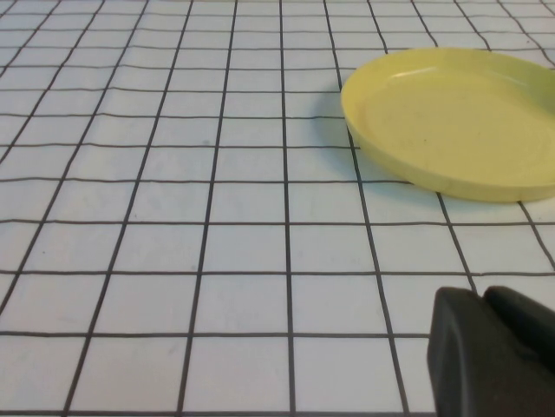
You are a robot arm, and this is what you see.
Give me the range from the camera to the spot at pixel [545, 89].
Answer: roughly 39.3 cm
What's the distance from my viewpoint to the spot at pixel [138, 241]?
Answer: roughly 29.0 cm
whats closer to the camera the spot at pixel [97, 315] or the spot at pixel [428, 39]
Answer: the spot at pixel [97, 315]
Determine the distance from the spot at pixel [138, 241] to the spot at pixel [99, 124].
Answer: roughly 12.7 cm
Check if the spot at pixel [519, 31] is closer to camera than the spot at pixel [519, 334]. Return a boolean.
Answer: false
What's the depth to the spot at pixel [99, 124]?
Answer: roughly 37.6 cm
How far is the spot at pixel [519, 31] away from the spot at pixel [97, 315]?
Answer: roughly 45.2 cm
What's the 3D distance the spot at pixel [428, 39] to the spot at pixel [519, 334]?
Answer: roughly 44.3 cm
